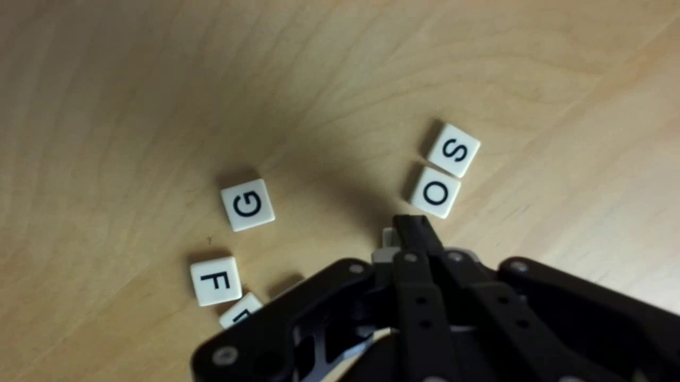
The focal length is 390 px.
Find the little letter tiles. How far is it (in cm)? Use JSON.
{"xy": [248, 206], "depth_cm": 16.4}
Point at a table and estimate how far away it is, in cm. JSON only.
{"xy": [297, 79], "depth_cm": 16.5}
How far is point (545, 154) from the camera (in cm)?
18.1
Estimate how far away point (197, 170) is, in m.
0.165
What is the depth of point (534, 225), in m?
0.184
